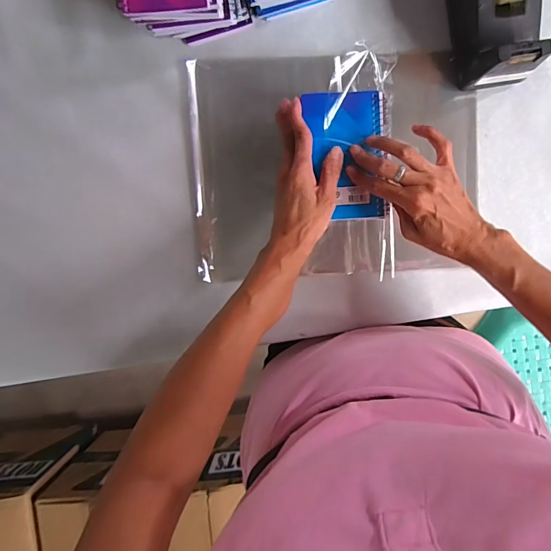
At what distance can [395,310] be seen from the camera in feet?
1.610

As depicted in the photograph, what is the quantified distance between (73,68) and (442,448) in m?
0.530

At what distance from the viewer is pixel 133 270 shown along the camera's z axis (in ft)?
1.711

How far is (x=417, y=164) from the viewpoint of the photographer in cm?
35.7

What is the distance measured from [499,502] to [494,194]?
35.9cm

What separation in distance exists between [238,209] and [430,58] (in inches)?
11.30

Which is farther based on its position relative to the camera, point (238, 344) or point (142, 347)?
point (142, 347)

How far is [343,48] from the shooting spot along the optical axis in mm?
433

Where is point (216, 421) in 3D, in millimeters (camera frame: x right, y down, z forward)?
(-45, 116, 365)

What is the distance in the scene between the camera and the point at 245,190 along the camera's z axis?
19.19 inches

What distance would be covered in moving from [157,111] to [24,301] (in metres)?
0.285

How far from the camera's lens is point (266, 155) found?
0.478 m

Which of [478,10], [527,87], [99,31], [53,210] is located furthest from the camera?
[53,210]

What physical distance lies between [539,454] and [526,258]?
7.67 inches

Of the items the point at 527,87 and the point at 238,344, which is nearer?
the point at 238,344

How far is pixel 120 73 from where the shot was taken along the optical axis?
0.472 meters

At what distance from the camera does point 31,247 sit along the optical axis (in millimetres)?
537

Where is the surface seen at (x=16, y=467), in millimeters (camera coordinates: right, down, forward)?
(-684, 501, 1296)

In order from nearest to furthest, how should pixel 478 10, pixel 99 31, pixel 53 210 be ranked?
pixel 478 10 < pixel 99 31 < pixel 53 210

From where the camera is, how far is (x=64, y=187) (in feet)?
1.685

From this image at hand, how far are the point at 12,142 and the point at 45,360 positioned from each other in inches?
10.71

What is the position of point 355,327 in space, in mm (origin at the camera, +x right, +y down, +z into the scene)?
(101, 60, 502)
